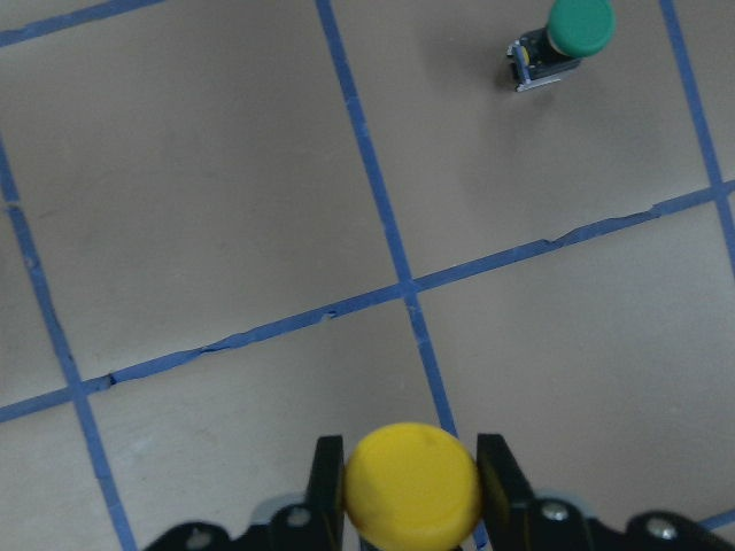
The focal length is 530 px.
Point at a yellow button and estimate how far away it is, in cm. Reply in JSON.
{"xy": [411, 481], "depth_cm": 13.5}
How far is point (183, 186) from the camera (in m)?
0.358
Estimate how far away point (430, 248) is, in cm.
37.1
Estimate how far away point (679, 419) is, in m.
0.389
